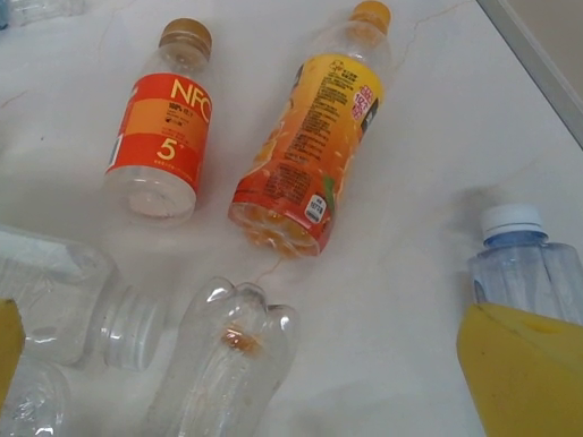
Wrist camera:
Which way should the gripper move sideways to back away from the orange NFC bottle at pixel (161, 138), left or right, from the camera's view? Right.
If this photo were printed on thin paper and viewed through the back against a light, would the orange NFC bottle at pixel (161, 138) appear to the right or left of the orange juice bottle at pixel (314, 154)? Right.
